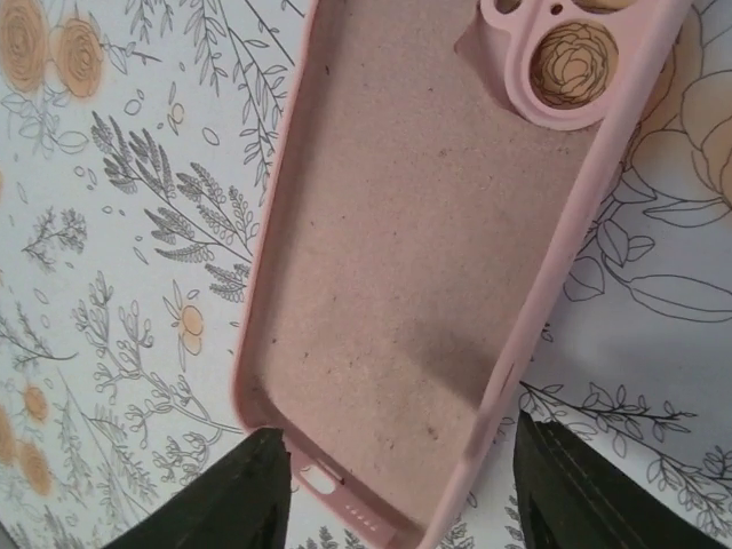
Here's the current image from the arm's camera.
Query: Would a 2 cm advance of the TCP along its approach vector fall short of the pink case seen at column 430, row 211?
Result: yes
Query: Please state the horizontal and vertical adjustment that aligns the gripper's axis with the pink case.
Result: 0.4 cm to the right / 3.6 cm up
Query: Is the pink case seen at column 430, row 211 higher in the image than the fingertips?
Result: yes
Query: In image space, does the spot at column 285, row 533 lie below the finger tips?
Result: yes
